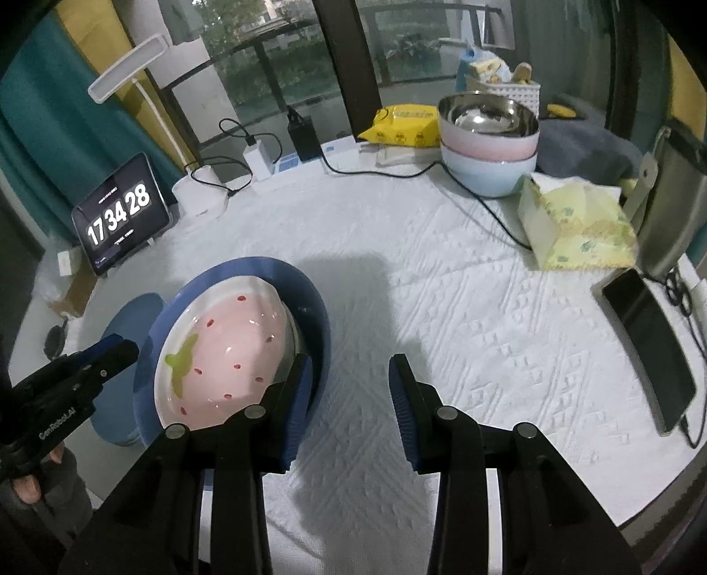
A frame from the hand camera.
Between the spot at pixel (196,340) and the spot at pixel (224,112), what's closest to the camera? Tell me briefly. The spot at pixel (196,340), by the look of it.
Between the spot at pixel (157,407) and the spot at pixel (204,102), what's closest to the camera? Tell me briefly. The spot at pixel (157,407), by the look of it.
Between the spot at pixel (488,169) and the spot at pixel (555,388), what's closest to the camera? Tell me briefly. The spot at pixel (555,388), by the look of it.
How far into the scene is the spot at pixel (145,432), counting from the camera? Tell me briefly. Somewhere near 5.1 in.
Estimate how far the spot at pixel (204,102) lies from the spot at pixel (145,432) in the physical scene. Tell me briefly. Estimated: 85.2 in.
